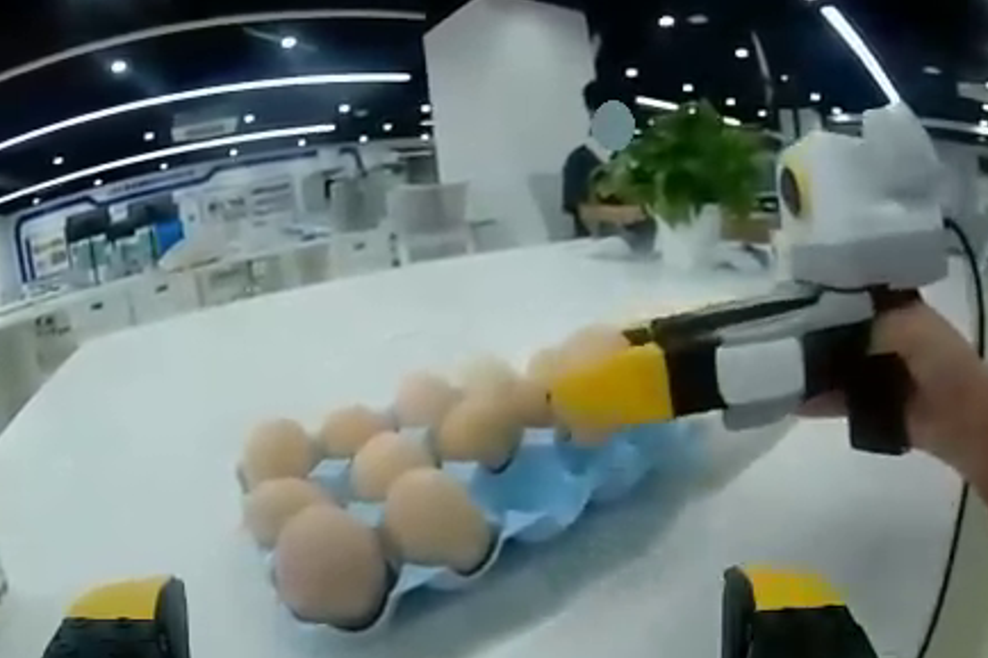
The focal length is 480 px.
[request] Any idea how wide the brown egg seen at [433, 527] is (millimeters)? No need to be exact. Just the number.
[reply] 40
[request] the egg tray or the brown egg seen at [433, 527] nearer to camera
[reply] brown egg
